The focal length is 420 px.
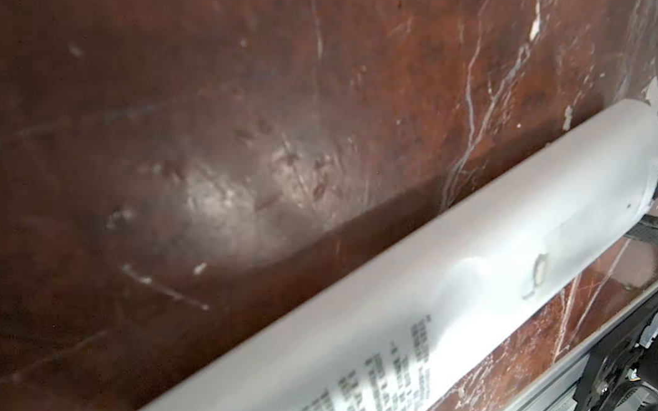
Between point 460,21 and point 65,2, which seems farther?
point 460,21

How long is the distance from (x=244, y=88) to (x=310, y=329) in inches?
1.78

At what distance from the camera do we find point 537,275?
0.392ft

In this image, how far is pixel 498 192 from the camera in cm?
11.5

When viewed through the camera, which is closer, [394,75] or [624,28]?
[394,75]

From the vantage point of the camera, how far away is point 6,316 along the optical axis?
68 mm

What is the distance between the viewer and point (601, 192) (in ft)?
0.41

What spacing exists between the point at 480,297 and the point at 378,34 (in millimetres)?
66

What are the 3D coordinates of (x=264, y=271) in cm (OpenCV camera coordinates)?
(-1.3, 1.3, 9.1)

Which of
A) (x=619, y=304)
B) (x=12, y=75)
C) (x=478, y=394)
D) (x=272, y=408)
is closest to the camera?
(x=12, y=75)

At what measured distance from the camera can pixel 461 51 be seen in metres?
0.10

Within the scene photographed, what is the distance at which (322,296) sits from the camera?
0.09 metres

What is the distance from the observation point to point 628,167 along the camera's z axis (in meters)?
0.13

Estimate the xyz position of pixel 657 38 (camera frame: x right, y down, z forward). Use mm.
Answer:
(129, -61, 154)

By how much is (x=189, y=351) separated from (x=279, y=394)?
0.067ft

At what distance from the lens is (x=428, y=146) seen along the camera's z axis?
105 millimetres

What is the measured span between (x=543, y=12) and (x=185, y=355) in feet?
0.39

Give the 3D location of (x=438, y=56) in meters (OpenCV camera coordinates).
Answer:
(0.025, -0.031, 0.095)

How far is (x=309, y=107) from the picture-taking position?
8.3 cm

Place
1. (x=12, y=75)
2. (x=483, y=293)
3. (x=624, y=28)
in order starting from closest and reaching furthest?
(x=12, y=75) < (x=483, y=293) < (x=624, y=28)

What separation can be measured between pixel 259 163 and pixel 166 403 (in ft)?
0.15

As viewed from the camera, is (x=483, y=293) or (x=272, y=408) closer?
(x=272, y=408)
